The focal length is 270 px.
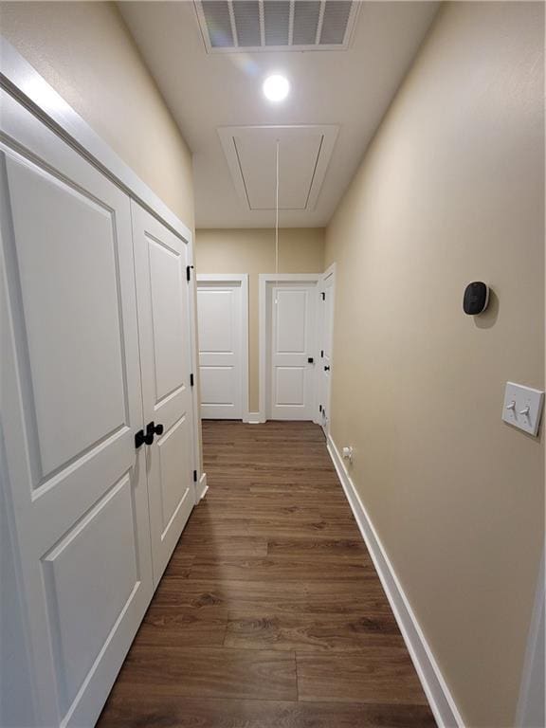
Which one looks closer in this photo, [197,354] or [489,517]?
[489,517]

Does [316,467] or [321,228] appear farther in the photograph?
[321,228]

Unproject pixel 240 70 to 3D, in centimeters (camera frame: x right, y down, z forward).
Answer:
(-15, -138, 129)

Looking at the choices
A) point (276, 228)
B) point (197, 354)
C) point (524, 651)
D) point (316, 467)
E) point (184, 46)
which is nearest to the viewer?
point (524, 651)

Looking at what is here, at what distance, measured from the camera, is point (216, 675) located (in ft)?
3.56

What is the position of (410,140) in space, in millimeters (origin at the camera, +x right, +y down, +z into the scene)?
(634, -1026, 1259)

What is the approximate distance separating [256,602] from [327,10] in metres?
2.55

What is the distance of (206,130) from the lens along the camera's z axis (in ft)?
5.56

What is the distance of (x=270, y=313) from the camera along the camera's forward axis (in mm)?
3676

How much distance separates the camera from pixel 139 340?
1211 mm

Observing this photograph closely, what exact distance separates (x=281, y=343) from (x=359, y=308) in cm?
179

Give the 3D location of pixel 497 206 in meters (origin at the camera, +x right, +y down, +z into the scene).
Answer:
(0.62, -0.44, 0.76)

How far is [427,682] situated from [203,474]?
170 cm

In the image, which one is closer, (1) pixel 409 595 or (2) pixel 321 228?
(1) pixel 409 595

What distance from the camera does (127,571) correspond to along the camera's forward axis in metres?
1.13

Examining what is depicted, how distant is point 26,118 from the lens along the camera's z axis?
2.12ft

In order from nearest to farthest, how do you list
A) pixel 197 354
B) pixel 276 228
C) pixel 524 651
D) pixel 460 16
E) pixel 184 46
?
pixel 524 651 → pixel 460 16 → pixel 184 46 → pixel 197 354 → pixel 276 228

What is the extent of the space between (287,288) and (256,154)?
1.79m

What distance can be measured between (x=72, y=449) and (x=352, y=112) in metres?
2.11

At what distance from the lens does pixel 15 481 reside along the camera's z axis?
0.63 m

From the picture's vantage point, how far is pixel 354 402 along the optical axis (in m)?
2.15

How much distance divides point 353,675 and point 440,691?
1.01ft

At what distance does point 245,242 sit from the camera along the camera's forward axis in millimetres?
3457
